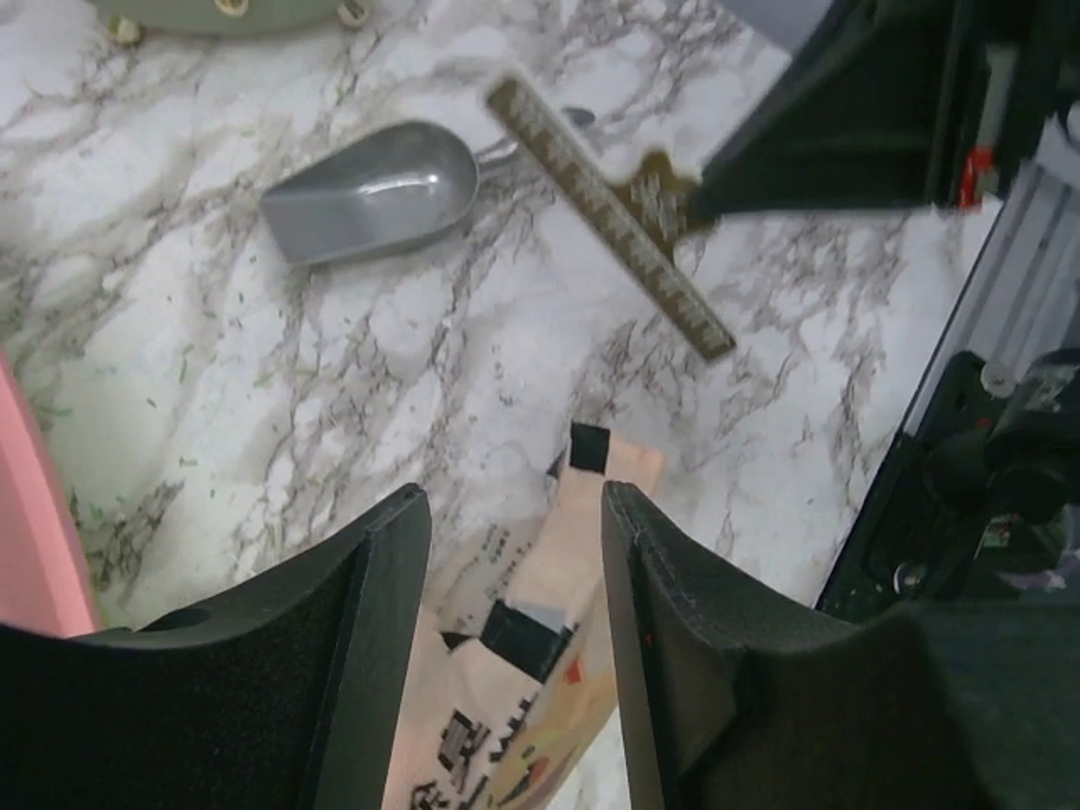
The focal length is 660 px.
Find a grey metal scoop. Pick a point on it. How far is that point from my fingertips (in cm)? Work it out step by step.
Where the fingertips would meet: pixel (514, 496), depth ≈ 14.9 cm
Grey metal scoop: pixel (388, 194), depth ≈ 45.6 cm
Forward = object depth − fingertip depth = 45.6 − 14.9 = 30.7 cm
Right of the fingertips ≈ -10.1 cm
Down from the fingertips ≈ -17.0 cm
Straight-line distance = √(forward² + right² + down²) = √(30.7² + (-10.1)² + (-17.0)²) = 36.5 cm
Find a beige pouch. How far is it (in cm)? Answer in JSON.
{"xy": [503, 709], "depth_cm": 22.9}
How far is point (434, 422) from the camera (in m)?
0.423
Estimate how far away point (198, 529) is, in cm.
38.2
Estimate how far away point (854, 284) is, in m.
0.513
